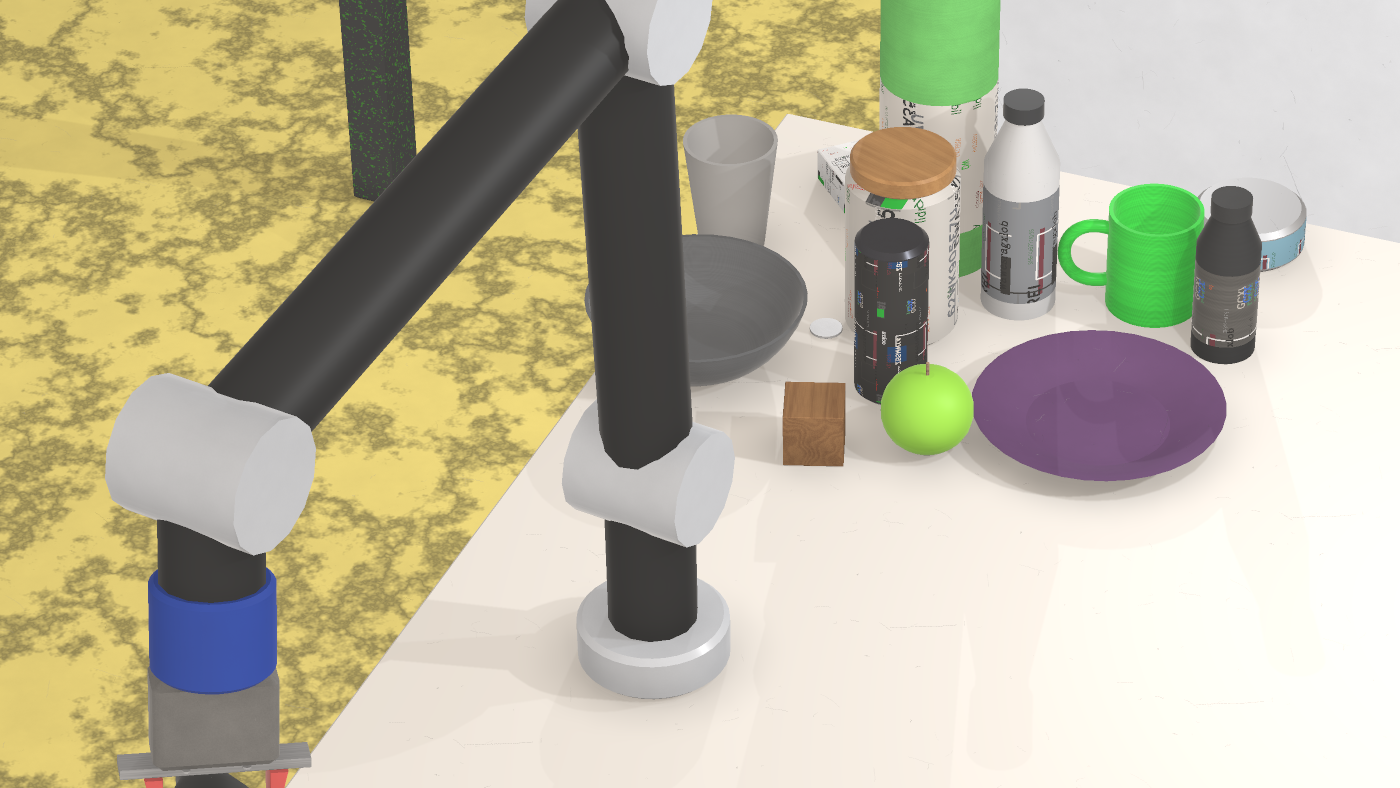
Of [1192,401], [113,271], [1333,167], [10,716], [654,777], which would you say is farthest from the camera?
[113,271]

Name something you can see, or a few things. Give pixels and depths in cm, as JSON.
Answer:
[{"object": "bottle", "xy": [1226, 280], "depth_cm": 315.2}, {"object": "coin", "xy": [826, 328], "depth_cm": 323.8}]

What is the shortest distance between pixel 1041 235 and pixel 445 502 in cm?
129.5

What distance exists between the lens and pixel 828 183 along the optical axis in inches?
133.18

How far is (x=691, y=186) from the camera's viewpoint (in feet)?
10.807

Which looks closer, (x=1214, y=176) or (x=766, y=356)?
(x=766, y=356)

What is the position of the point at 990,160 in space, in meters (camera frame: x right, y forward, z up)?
(0.212, 3.185, 0.171)

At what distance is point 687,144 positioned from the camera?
328.4cm

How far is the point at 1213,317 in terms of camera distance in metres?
3.175

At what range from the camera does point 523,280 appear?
4688 millimetres

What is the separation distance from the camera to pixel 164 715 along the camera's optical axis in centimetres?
241.9

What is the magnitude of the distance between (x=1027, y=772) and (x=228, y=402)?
70.8 cm

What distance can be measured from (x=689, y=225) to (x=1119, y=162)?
3.373 ft

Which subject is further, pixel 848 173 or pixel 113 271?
pixel 113 271

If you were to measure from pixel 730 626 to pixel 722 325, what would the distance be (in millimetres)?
347

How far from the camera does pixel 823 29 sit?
5093 millimetres

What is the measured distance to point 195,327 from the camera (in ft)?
15.186

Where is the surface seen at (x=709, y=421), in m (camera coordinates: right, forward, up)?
(0.007, 3.151, -0.020)
